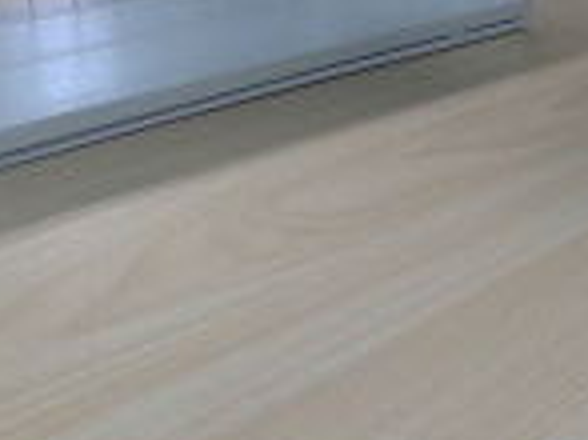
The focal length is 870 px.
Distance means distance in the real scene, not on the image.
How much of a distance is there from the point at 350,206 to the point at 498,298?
6.4cm

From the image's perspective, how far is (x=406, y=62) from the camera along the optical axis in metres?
0.43

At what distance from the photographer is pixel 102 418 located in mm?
194

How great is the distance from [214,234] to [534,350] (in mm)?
100

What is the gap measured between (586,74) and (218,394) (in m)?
0.29

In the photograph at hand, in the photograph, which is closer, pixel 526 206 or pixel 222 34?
pixel 526 206

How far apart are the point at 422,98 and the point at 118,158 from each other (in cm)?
14.1

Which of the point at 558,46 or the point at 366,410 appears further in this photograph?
the point at 558,46

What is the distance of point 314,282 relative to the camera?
250 millimetres

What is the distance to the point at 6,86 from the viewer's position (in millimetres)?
365

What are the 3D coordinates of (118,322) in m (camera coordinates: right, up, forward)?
(-0.047, -0.027, 0.227)

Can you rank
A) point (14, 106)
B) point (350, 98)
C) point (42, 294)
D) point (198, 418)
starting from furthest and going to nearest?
point (350, 98) → point (14, 106) → point (42, 294) → point (198, 418)

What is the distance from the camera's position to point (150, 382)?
0.677 ft

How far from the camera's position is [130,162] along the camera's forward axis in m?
0.31

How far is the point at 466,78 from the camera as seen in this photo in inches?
16.14

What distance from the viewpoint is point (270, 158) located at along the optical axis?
321 mm

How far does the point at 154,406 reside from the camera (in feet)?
0.65

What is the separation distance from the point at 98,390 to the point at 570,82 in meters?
0.29

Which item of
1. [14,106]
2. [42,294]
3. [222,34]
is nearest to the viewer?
[42,294]

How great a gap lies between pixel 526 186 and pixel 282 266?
10.3cm

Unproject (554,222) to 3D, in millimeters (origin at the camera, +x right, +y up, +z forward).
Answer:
(82, -1, 289)

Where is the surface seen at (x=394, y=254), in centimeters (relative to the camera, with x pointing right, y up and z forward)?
(2.9, -1.0, 26.6)

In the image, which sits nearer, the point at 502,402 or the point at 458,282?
the point at 502,402
